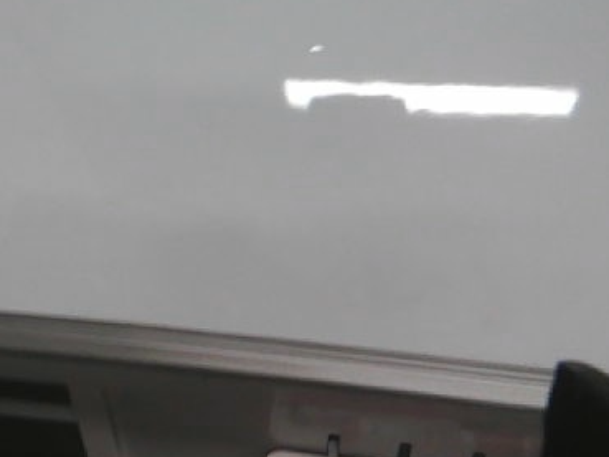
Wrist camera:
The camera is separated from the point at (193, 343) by 35.8 centimetres.
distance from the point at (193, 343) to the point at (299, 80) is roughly 12.5 centimetres
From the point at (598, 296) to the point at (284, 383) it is 13.5 centimetres.
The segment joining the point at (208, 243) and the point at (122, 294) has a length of 4.7 centimetres.
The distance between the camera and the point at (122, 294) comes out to 35.9 centimetres.
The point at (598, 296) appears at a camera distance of 34.3 centimetres.
